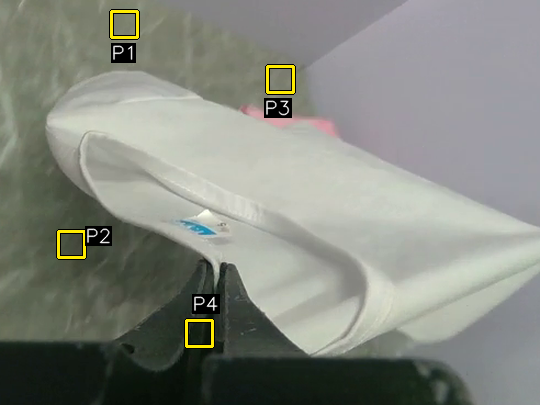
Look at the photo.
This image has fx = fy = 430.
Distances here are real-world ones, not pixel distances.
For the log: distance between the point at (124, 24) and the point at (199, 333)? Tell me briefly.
I'd say 23.4 inches.
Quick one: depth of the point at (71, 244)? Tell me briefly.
The camera is 16.4 inches from the point at (71, 244).
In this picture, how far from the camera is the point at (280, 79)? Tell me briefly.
About 34.5 inches.
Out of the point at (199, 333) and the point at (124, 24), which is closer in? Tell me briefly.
I'd say the point at (199, 333).
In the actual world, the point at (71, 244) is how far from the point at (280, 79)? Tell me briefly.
Looks like 23.0 inches.
